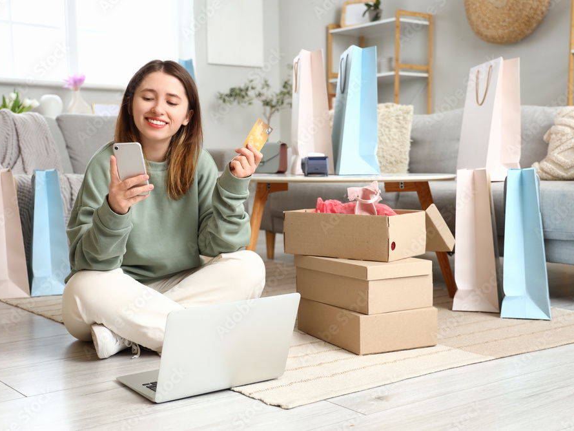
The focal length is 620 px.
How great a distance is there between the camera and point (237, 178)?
136 centimetres

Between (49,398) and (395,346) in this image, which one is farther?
(395,346)

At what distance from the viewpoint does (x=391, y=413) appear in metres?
1.08

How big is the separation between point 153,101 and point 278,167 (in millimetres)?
1155

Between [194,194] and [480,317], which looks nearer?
[194,194]

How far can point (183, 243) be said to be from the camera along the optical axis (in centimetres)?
151

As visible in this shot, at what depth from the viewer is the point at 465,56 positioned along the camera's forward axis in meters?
4.27

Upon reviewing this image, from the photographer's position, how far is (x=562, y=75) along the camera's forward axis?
12.2 ft

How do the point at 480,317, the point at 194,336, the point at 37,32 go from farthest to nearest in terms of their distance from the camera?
the point at 37,32 → the point at 480,317 → the point at 194,336

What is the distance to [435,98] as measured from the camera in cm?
452

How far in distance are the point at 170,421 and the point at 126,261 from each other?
0.54 metres

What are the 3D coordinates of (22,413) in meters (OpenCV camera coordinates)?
(-0.46, 0.34, 1.09)

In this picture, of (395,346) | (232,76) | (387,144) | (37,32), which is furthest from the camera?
(232,76)

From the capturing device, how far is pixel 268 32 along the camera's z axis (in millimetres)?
5253

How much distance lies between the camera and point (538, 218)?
183 cm

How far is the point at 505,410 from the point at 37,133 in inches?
96.7

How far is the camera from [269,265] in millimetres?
2836

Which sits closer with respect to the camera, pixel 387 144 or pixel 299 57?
pixel 299 57

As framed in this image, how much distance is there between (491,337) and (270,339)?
2.23 feet

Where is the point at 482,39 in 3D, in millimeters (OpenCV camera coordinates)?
(1265, -1135, 4036)

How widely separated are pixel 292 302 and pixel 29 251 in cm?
158

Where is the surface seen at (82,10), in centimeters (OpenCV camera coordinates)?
(-147, -147, 447)

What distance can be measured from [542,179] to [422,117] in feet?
2.76
